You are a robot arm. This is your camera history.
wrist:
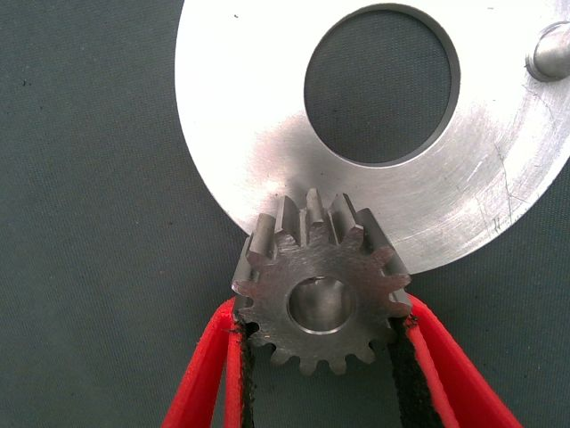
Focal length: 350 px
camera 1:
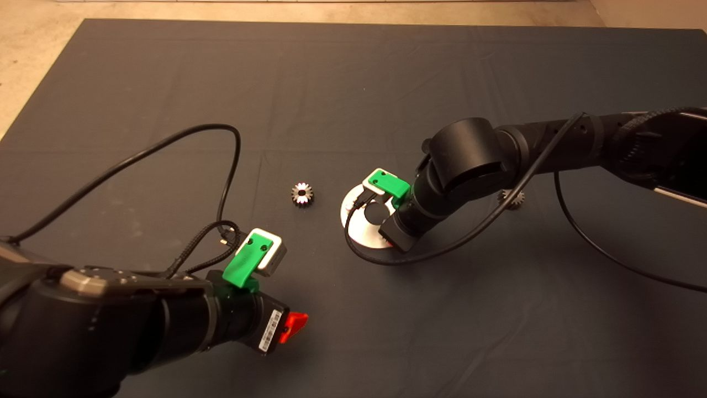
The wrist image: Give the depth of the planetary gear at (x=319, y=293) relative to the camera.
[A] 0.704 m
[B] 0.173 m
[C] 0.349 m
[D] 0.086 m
[D] 0.086 m
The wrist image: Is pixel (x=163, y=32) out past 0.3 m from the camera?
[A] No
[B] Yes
[A] No
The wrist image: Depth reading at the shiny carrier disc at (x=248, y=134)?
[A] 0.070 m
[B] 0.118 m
[B] 0.118 m
